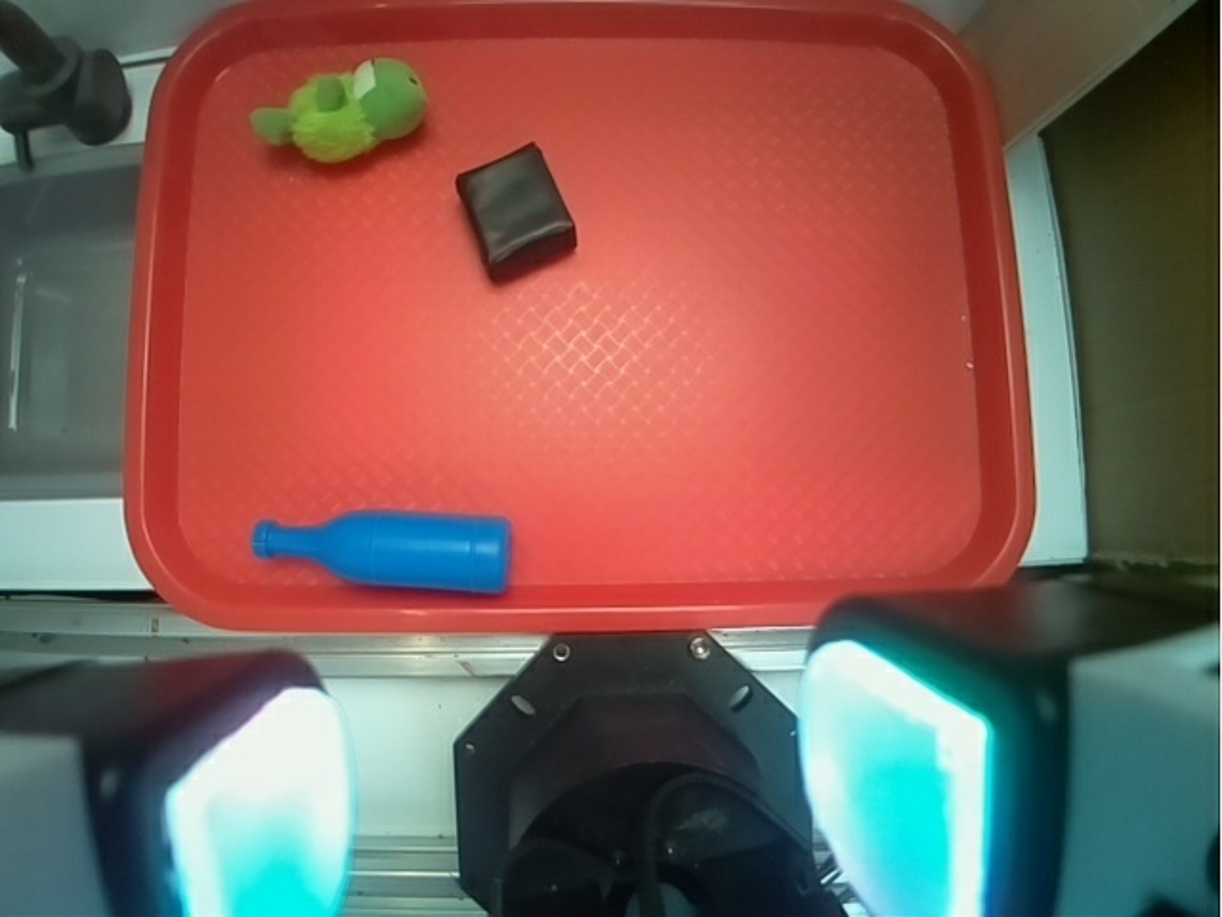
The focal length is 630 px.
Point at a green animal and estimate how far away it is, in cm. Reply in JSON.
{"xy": [346, 111], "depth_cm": 28.9}
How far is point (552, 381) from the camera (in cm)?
30.7
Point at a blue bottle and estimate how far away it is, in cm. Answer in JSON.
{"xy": [394, 551], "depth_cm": 27.4}
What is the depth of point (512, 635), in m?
0.296
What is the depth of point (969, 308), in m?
0.314
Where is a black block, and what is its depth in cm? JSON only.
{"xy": [516, 207], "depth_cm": 29.0}
